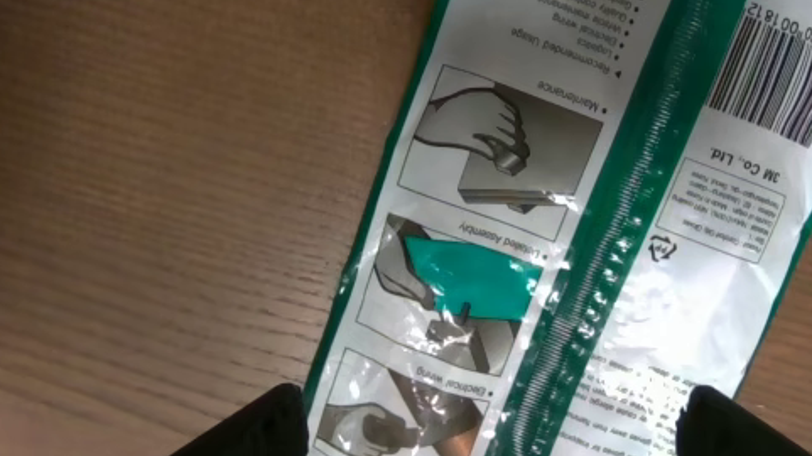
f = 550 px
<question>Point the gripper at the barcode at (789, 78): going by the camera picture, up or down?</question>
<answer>up</answer>
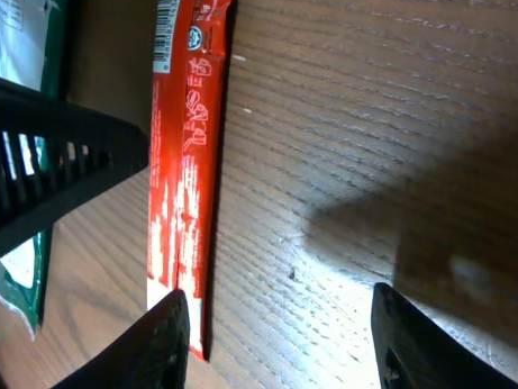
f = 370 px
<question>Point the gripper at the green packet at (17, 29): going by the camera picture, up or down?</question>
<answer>up</answer>
